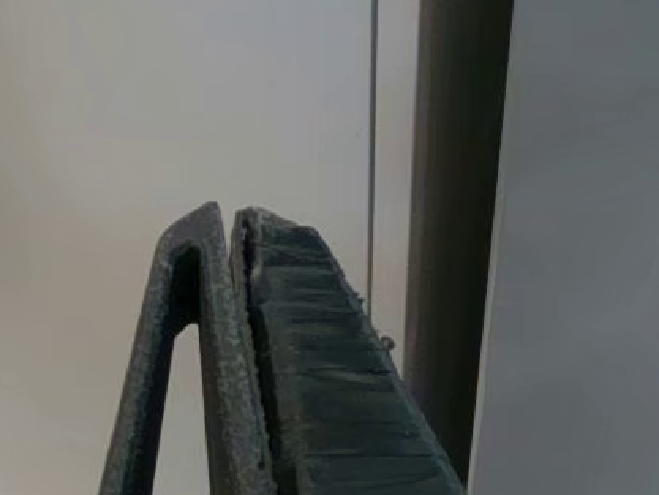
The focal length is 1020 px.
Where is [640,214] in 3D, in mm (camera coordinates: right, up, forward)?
(103, 11, 368)

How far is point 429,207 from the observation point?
1.702 ft

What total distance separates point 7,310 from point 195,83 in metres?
0.232

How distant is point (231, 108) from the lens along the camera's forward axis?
0.495 metres

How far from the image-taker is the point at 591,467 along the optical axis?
437 millimetres

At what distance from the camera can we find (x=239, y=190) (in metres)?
0.521

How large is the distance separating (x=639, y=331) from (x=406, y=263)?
5.99 inches

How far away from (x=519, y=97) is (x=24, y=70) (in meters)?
0.276

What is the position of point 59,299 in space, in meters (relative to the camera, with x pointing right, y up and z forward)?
(-0.169, -0.033, 0.605)

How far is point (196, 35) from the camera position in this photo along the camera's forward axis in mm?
477

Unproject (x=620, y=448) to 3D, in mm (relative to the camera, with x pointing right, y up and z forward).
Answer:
(113, -81, 426)

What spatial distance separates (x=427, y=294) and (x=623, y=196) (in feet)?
0.635

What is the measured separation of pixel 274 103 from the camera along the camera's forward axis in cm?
48.8

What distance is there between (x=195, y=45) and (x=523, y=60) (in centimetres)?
18.5

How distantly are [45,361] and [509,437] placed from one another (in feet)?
1.085

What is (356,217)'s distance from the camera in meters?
0.513

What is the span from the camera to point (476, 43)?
0.480m

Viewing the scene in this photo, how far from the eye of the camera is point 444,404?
59.4 cm
